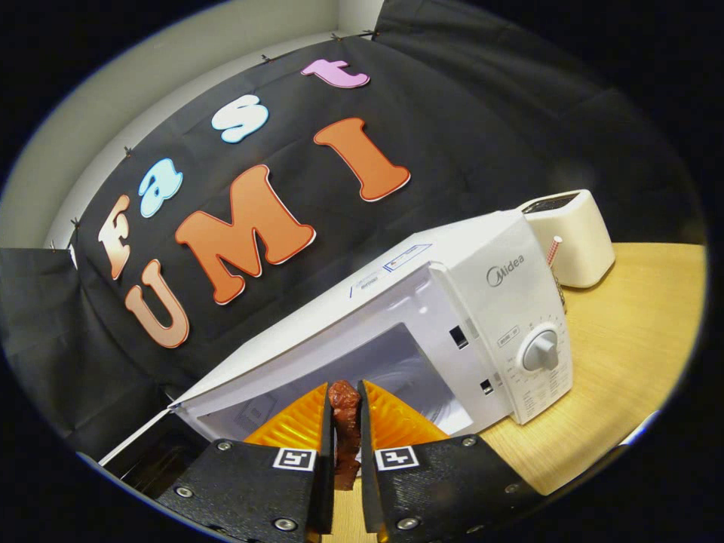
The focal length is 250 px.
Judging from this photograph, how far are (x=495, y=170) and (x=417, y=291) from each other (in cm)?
65.2

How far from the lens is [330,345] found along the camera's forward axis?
0.167m

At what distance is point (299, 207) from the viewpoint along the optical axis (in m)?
0.571

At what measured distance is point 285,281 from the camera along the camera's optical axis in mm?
583

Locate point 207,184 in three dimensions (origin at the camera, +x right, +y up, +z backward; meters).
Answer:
(-0.445, 0.295, -0.553)

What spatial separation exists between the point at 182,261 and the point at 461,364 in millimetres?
734

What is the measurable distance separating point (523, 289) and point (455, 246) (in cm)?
6.1

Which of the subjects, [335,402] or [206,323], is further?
[206,323]

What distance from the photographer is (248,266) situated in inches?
22.61

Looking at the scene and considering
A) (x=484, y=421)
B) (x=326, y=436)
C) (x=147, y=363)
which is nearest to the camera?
(x=326, y=436)

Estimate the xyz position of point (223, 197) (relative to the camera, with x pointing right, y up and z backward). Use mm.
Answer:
(-378, 238, -557)

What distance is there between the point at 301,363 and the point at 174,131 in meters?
1.005

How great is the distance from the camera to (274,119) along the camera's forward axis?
0.549 meters

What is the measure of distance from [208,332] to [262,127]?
712 millimetres

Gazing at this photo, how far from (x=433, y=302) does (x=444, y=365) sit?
6.5 centimetres

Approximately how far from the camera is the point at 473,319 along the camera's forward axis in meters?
0.144

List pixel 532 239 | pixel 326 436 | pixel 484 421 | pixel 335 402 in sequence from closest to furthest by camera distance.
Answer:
1. pixel 326 436
2. pixel 335 402
3. pixel 532 239
4. pixel 484 421

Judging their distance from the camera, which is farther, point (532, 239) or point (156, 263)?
point (156, 263)

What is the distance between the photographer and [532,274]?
0.140 metres

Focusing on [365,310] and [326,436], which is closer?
[326,436]

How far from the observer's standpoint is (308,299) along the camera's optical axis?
589 millimetres

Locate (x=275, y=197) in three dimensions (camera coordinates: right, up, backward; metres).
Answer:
(-0.219, 0.217, -0.565)

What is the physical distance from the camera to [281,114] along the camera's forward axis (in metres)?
0.549
